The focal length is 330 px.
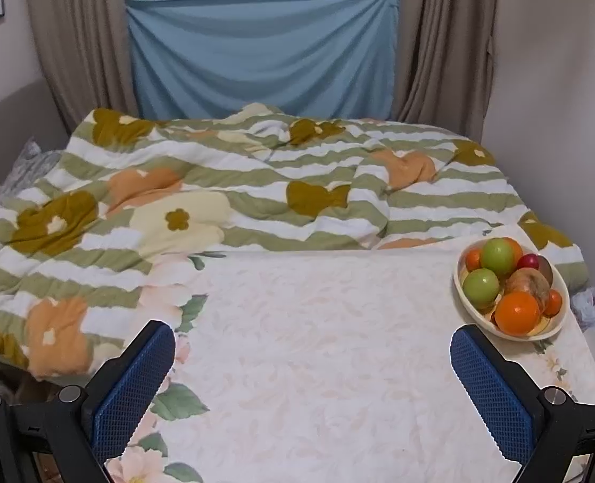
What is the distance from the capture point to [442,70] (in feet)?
4.198

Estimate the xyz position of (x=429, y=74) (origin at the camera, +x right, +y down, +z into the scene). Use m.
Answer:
(0.594, -0.760, 1.270)

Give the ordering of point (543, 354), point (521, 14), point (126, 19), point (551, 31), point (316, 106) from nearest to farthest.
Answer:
point (543, 354)
point (551, 31)
point (521, 14)
point (126, 19)
point (316, 106)

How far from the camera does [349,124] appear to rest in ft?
4.089

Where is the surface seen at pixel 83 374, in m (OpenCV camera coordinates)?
(-0.488, 0.304, 0.584)

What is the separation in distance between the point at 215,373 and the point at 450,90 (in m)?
1.562

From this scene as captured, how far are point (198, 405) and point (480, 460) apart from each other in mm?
318

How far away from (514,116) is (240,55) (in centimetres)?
126.8

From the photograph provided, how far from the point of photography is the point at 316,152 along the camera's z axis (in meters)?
1.139

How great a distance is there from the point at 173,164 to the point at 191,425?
81.6cm

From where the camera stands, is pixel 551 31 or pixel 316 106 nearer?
pixel 551 31

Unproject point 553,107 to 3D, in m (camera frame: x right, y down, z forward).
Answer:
(0.893, -0.465, 0.816)

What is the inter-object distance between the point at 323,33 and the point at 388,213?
100.8cm

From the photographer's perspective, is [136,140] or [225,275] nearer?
[225,275]

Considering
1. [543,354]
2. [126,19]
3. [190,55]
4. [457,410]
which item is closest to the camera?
[457,410]

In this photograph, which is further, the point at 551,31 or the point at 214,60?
the point at 214,60

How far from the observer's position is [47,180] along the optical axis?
34.69 inches

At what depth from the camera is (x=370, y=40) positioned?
1336mm

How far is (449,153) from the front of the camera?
42.73 inches

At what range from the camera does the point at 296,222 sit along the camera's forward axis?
853 millimetres

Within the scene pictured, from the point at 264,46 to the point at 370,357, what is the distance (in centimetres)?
146.6

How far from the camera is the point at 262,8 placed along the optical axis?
122.5 centimetres

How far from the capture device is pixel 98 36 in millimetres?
1057
